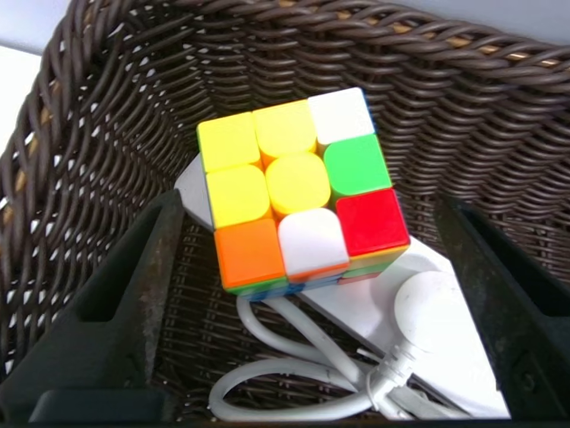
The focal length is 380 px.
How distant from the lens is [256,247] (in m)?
0.114

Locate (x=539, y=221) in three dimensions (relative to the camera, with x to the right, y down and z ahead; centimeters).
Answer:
(14.1, 0.4, 21.2)

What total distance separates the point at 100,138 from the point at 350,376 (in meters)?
0.131

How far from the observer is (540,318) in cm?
7.5

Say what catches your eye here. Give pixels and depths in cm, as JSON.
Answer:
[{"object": "white power strip", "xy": [374, 309], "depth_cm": 15.5}, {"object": "puzzle cube", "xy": [298, 185], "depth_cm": 11.8}]

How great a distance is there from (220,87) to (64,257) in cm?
9.6

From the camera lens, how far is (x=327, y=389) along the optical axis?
0.189 metres

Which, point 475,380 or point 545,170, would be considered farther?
point 545,170

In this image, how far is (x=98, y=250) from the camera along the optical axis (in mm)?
152

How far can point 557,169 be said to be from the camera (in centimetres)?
17.5

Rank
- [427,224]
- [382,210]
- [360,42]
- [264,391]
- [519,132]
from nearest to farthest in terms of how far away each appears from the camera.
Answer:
[382,210] → [360,42] → [519,132] → [264,391] → [427,224]

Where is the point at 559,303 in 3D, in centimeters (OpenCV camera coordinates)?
(5.7, 1.9, 8.0)

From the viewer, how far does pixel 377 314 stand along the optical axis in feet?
0.506

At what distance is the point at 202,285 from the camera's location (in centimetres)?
20.3

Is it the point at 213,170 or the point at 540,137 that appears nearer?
the point at 213,170

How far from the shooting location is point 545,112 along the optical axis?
5.71 inches

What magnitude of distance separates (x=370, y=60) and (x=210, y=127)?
0.214 ft

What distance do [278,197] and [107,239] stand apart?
8.2cm
